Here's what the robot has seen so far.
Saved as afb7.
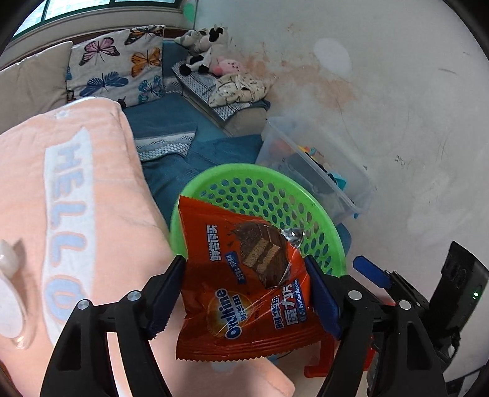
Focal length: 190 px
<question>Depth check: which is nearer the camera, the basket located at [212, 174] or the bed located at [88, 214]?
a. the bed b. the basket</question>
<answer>a. the bed</answer>
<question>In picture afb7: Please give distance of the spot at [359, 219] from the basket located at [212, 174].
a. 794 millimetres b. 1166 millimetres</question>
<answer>a. 794 millimetres</answer>
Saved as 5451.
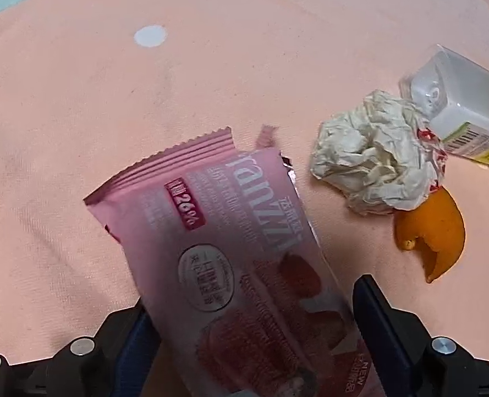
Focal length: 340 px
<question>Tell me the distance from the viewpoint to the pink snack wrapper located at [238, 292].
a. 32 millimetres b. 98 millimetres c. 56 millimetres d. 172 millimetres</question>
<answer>b. 98 millimetres</answer>
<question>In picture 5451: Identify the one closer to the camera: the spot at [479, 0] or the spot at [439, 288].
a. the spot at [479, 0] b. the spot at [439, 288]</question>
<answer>b. the spot at [439, 288]</answer>
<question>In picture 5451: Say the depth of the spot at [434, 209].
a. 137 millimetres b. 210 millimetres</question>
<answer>a. 137 millimetres</answer>
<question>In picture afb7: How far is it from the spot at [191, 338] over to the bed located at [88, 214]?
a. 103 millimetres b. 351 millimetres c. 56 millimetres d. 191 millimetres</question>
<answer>d. 191 millimetres</answer>
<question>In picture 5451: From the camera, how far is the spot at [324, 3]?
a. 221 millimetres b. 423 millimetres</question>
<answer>a. 221 millimetres</answer>
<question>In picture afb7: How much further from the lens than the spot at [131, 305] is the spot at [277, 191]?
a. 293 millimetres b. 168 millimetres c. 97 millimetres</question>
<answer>a. 293 millimetres</answer>
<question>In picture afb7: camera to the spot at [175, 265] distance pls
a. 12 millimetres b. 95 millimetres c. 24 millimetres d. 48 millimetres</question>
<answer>b. 95 millimetres</answer>
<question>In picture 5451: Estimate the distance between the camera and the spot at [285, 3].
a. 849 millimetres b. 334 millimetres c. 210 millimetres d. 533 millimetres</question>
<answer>c. 210 millimetres</answer>
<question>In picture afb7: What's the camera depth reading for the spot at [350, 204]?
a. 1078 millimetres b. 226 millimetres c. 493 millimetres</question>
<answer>c. 493 millimetres</answer>
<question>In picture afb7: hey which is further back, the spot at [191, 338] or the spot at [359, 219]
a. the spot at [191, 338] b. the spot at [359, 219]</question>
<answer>b. the spot at [359, 219]</answer>
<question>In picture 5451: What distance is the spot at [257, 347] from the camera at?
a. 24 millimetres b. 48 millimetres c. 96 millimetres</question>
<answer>c. 96 millimetres</answer>
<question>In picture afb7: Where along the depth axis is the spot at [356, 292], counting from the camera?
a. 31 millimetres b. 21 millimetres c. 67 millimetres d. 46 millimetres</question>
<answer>c. 67 millimetres</answer>
